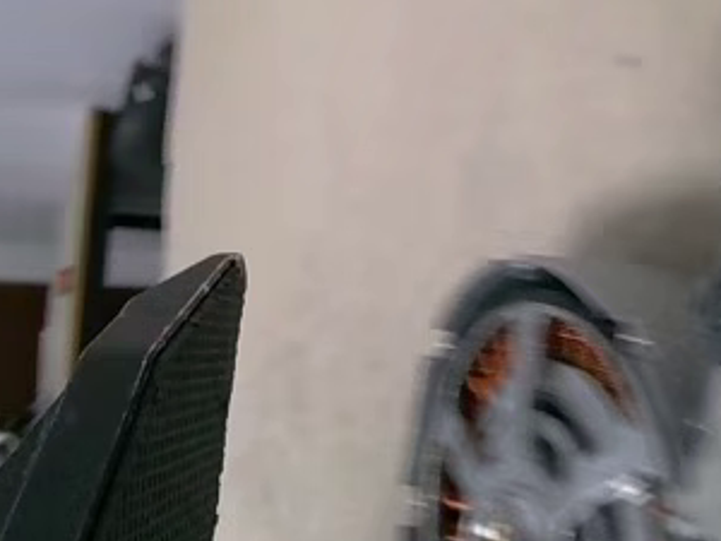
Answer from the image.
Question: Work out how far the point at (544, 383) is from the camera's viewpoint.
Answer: 15.7 centimeters

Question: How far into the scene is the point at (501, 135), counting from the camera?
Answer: 24.9 centimeters

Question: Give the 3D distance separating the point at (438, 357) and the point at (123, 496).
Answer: 12.4 centimeters

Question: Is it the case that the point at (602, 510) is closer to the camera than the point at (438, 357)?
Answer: yep

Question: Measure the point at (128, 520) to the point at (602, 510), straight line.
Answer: 8.7 centimeters

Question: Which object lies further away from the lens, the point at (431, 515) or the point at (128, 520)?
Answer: the point at (431, 515)

